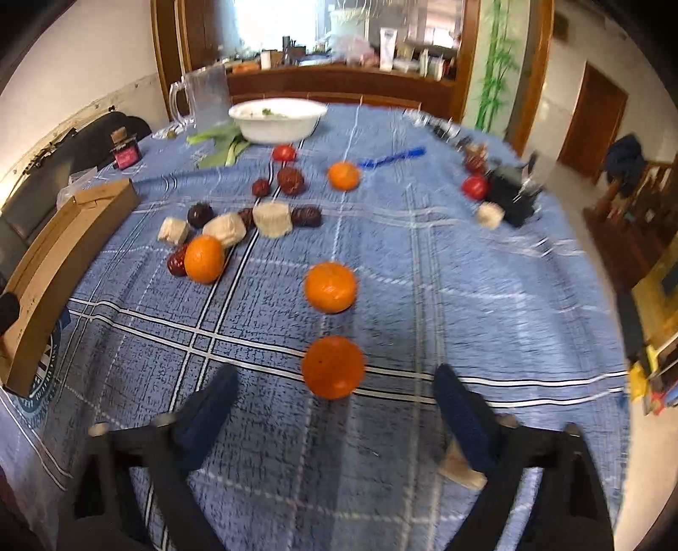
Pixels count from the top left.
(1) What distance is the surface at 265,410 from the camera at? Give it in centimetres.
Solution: It's 13.1 centimetres away.
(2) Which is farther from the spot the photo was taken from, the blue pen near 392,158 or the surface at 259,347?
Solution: The blue pen near 392,158, by depth.
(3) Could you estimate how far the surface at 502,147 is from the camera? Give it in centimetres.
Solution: 38.8 centimetres, roughly.
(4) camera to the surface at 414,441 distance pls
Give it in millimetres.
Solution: It's about 121 millimetres away.
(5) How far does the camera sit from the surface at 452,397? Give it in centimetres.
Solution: Close to 8.5 centimetres.
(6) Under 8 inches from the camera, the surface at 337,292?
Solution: yes
